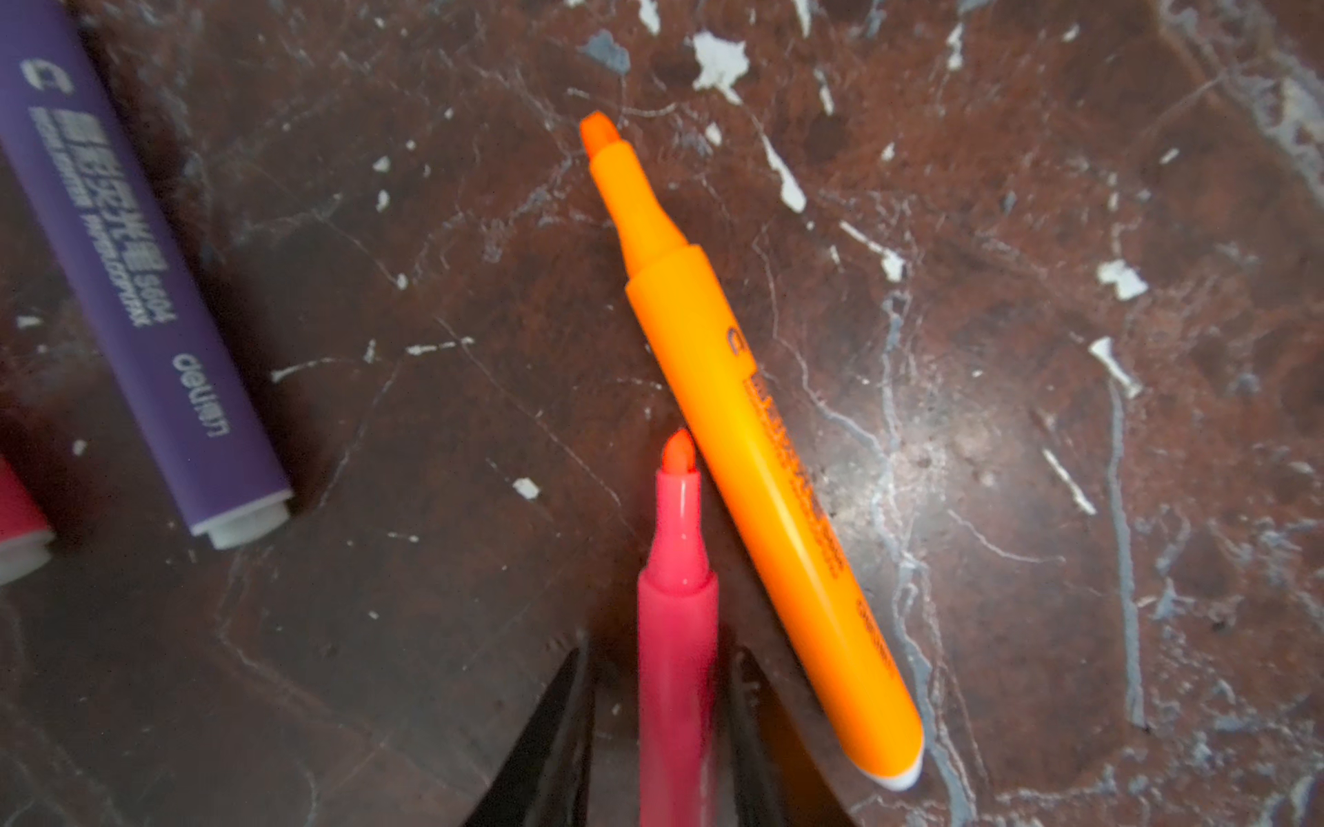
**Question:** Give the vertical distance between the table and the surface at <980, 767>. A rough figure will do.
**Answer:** Its height is 0 in.

